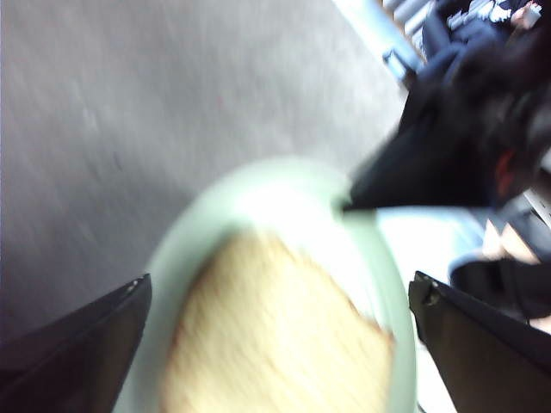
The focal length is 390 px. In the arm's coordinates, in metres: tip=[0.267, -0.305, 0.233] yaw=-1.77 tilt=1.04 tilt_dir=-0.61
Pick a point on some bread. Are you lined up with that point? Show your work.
Bread: at (275, 335)
Where the gripper would land if lowered vertically: (228, 314)
Gap right in the picture ~ 0.019 m
Gap up in the picture ~ -0.006 m
Picture right, in the arm's axes = (cos(yaw), sin(yaw)) = (cos(-1.77), sin(-1.77)) = (-0.198, -0.980)
Picture up, in the arm's axes = (-sin(yaw), cos(yaw)) = (0.980, -0.198)
Move = gap right * picture right + gap up * picture up = 0.019 * (-0.198, -0.980) + (-0.006) * (0.980, -0.198) = (-0.010, -0.017) m
New position = tip + move = (0.267, -0.305) + (-0.010, -0.017) = (0.257, -0.322) m
Length of the move = sqrt((-0.010)**2 + (-0.017)**2) = 0.01972 m
Lined up (within 0.02 m)? 0.01972 < 0.02, so yes
